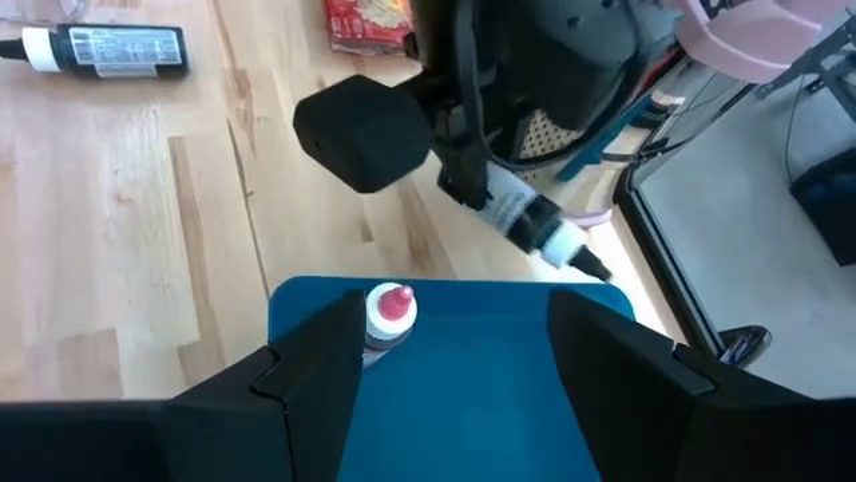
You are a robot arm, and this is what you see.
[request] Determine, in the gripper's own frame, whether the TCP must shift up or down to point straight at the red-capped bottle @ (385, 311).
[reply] down
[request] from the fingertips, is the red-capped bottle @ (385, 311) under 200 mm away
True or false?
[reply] true
